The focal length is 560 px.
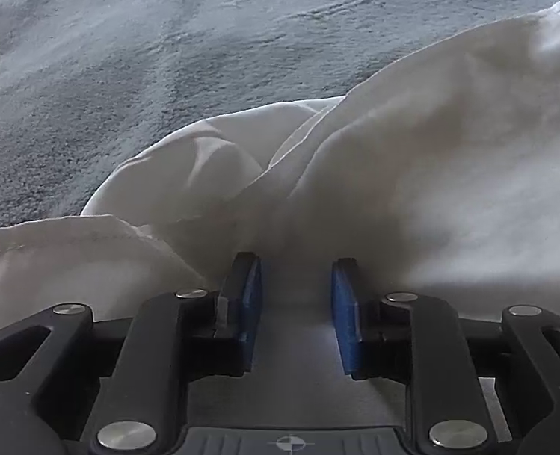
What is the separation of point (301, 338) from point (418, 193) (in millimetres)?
56

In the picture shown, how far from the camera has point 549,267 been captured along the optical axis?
0.469 ft

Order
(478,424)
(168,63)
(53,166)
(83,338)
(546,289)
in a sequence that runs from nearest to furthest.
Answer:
1. (478,424)
2. (83,338)
3. (546,289)
4. (53,166)
5. (168,63)

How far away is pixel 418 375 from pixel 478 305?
70 millimetres

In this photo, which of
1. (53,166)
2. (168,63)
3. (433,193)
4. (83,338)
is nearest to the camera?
(83,338)

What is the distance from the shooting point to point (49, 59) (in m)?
0.258

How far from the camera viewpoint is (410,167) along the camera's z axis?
0.164 metres

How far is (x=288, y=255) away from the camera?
0.151 m

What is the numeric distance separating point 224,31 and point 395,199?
0.487ft

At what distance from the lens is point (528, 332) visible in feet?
0.282

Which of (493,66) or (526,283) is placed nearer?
(526,283)

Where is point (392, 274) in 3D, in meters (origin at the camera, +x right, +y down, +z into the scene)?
(0.030, 0.013, 0.148)

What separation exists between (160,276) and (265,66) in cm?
13.7

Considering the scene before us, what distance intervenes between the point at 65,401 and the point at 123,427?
0.016 metres

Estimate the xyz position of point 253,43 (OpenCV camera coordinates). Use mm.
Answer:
(-13, -86, 253)

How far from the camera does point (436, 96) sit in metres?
0.173

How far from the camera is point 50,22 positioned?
29.0cm

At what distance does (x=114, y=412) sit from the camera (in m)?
0.069

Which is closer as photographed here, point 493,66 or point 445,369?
point 445,369

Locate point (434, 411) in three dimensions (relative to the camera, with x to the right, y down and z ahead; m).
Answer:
(0.020, 0.024, 0.068)

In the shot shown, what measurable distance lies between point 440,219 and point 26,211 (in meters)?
0.138

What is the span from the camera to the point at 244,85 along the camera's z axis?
0.229m

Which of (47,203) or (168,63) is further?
(168,63)
